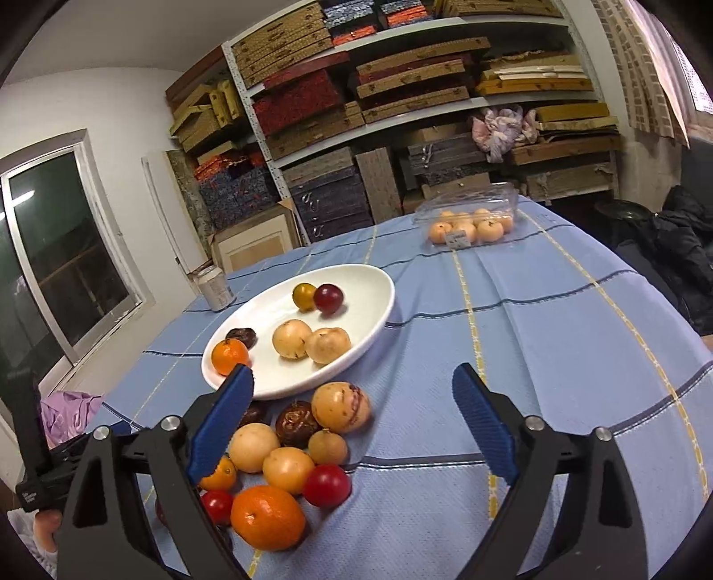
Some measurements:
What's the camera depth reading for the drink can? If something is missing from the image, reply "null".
534 mm.
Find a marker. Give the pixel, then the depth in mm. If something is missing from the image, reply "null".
null
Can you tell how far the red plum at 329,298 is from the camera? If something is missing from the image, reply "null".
346 mm.
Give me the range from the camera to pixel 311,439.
182 mm.
